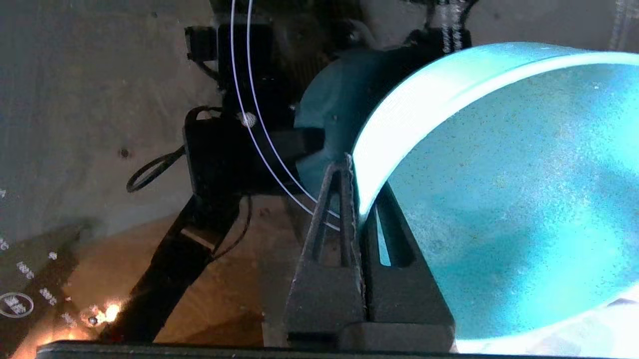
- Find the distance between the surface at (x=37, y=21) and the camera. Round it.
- about 19 cm
